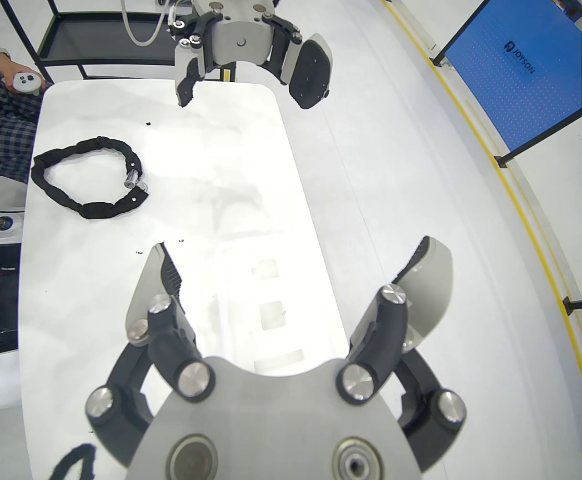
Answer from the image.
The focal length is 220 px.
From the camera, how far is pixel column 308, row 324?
approx. 42.6 cm
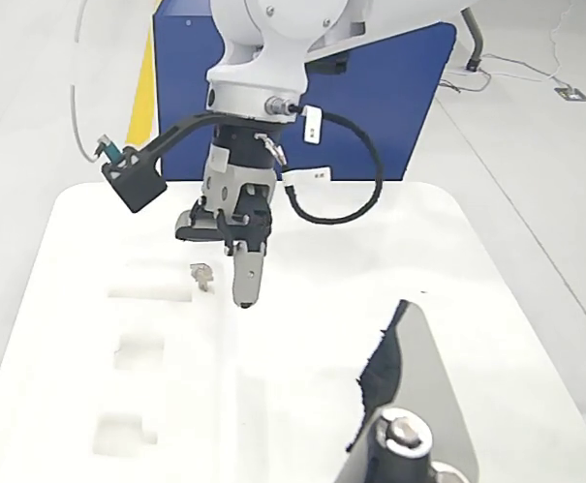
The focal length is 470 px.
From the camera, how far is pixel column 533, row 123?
approx. 237.3 cm
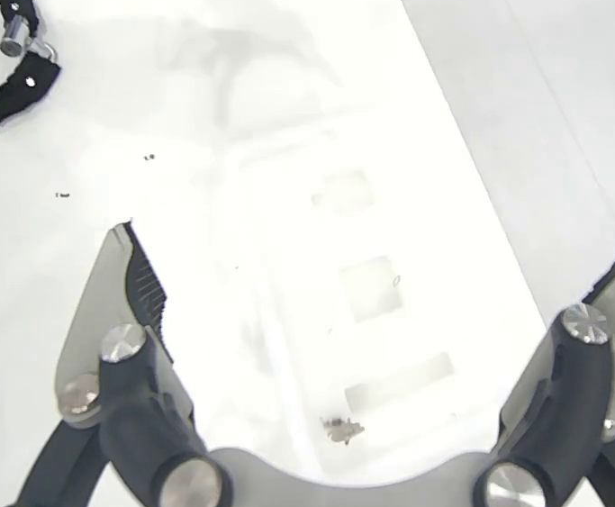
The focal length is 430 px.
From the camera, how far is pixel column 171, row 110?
approx. 42.2 cm
